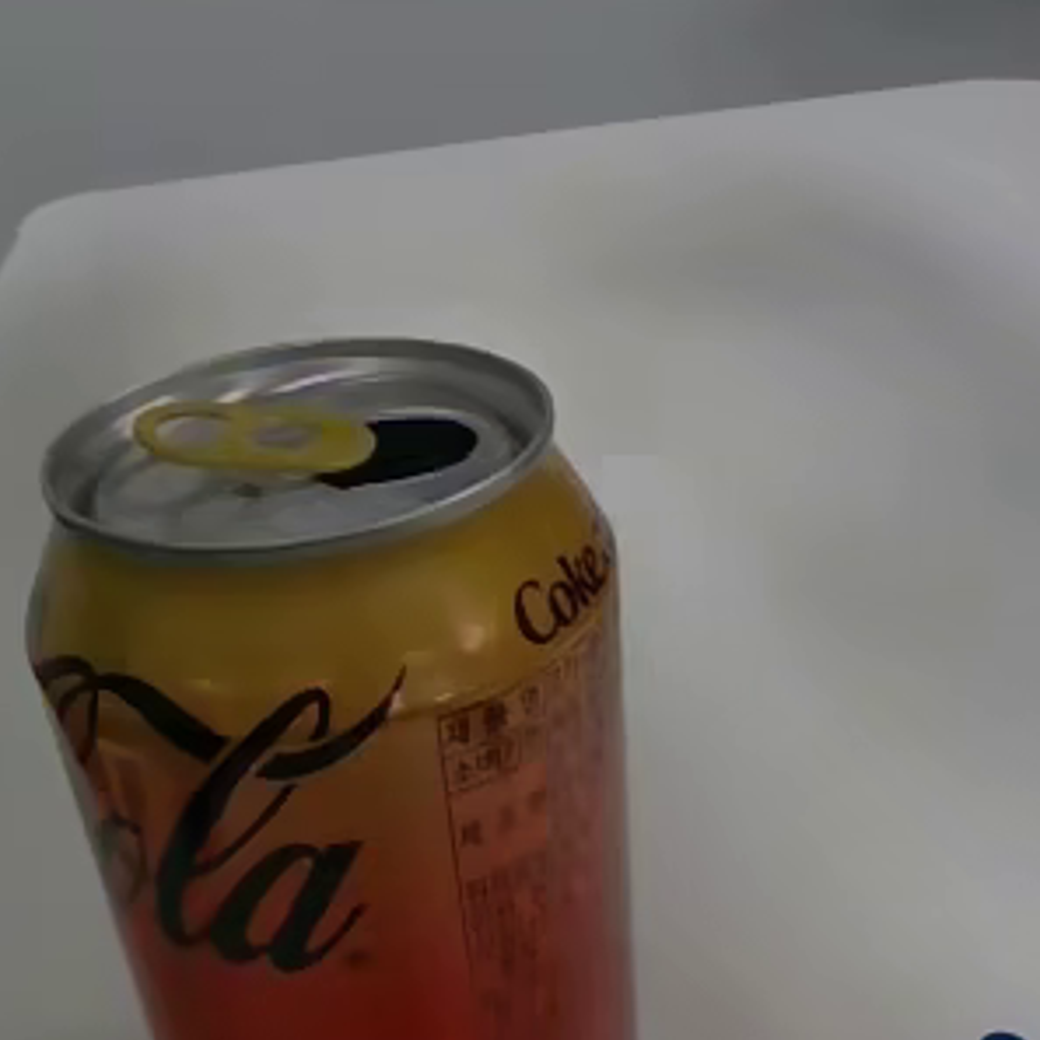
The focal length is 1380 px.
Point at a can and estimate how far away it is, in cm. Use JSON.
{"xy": [341, 723], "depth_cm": 12.9}
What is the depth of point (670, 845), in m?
0.27
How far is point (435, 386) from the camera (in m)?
0.16
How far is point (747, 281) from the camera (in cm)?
56.4
